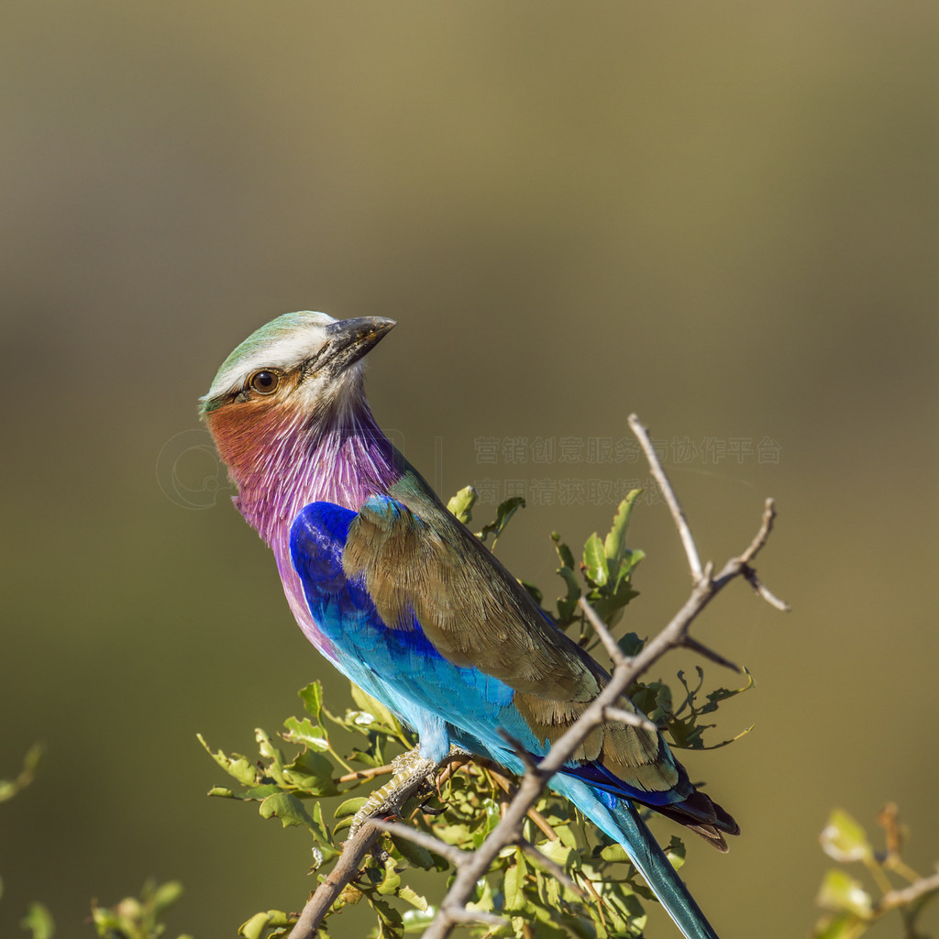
Seen from the camera, the point at (473, 661) lies at a depth of 0.603 m.
The real-world distance between the small branch @ (668, 497) and the point at (586, 599) is approximately 0.185 m.
The range from the camera to the small branch @ (668, 497) is 0.412 m.
From the look of it, the point at (586, 599) is 0.590 m from the camera.
